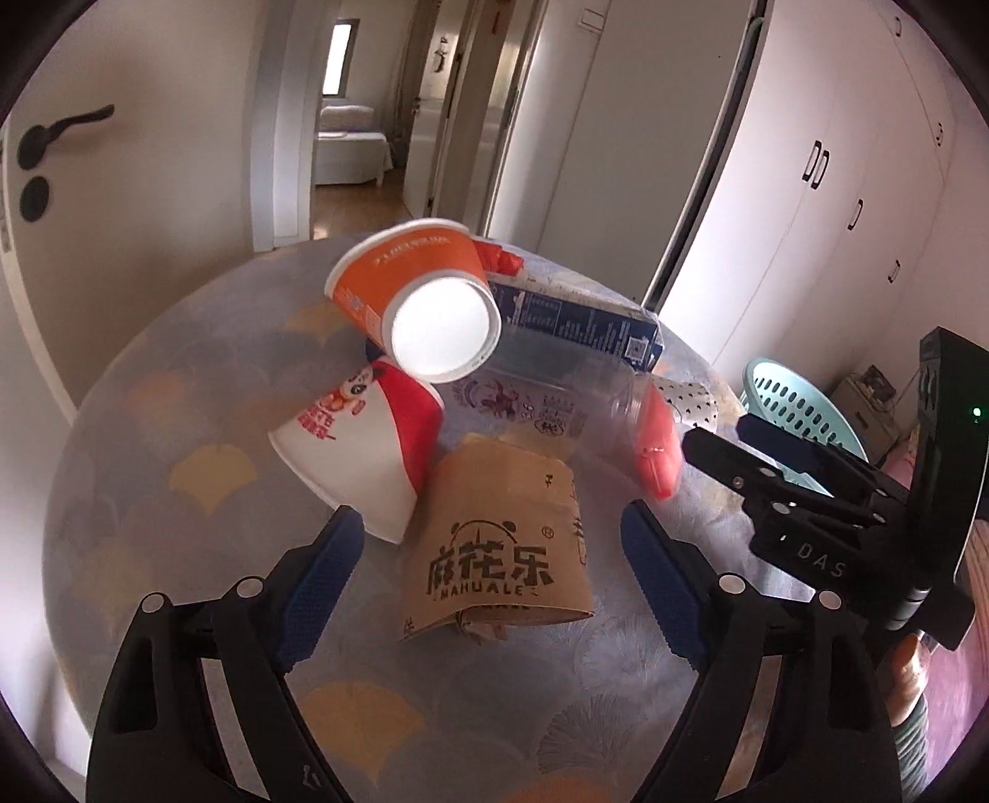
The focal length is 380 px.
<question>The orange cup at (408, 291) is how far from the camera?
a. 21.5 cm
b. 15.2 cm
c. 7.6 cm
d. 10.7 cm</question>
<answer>b</answer>
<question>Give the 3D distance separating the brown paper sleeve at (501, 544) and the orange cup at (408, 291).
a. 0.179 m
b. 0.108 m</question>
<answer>b</answer>
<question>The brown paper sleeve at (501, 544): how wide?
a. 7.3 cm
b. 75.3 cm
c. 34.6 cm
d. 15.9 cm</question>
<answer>a</answer>
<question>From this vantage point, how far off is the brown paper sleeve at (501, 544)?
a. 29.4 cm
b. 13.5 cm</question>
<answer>b</answer>
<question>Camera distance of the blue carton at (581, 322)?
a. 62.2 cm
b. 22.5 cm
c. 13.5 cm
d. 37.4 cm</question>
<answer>b</answer>
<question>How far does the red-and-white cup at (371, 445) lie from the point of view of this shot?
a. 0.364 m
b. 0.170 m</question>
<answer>b</answer>
